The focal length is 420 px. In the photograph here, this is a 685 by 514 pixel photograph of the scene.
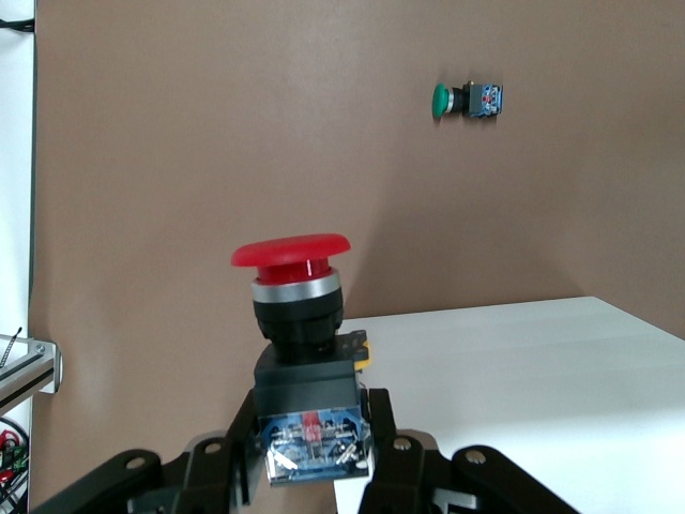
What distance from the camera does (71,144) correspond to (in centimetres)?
53.9

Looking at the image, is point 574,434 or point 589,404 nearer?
point 574,434

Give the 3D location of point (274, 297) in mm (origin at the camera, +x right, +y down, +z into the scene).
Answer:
(-22, 12, 129)

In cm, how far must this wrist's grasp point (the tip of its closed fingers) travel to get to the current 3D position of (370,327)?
38.0

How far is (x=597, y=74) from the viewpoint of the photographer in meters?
0.511

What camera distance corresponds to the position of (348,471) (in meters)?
0.132

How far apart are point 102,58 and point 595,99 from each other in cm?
62.4

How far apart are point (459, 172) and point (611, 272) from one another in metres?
0.254

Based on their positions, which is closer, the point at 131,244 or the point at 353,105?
the point at 353,105

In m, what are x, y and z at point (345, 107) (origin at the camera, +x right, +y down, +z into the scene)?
(0.001, -0.192, 0.525)

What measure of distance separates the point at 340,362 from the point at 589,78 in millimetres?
555

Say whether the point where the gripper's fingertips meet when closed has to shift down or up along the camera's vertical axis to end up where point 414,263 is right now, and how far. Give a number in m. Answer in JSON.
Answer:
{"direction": "up", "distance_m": 0.053}

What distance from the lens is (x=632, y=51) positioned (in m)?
0.505

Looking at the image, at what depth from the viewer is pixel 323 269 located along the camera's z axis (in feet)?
0.447

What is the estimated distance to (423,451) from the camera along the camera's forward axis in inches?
4.48

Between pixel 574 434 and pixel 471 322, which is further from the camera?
pixel 471 322

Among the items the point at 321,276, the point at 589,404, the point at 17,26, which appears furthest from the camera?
the point at 17,26

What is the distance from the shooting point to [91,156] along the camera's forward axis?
54.2 cm

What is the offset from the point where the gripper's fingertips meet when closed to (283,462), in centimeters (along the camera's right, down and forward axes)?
(-0.9, 0.5, -3.2)

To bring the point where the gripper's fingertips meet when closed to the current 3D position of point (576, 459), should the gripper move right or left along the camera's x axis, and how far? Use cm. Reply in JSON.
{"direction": "right", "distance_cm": 18.2}

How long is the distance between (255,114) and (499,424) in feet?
1.455

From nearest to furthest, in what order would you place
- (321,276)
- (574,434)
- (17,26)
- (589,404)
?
(321,276)
(574,434)
(589,404)
(17,26)

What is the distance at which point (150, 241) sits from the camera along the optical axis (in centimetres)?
56.4

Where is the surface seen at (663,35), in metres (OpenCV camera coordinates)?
(0.388, -0.272, 0.501)

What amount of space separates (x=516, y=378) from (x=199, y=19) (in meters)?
0.541

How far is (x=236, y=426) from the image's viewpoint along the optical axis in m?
0.130

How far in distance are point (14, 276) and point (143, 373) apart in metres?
0.224
